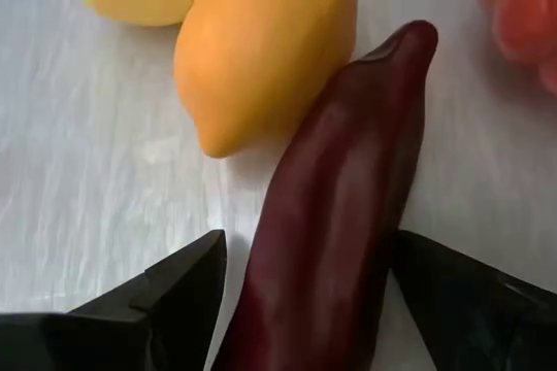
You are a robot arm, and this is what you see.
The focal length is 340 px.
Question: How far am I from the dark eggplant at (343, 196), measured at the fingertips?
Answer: 3.1 centimeters, roughly.

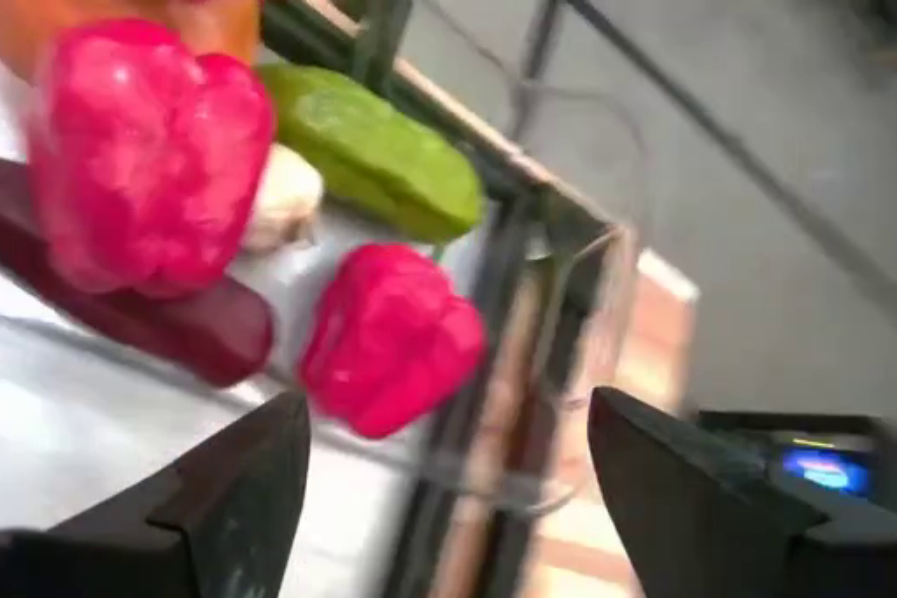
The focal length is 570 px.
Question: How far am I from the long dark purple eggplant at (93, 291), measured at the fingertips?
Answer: 11.3 centimeters, roughly.

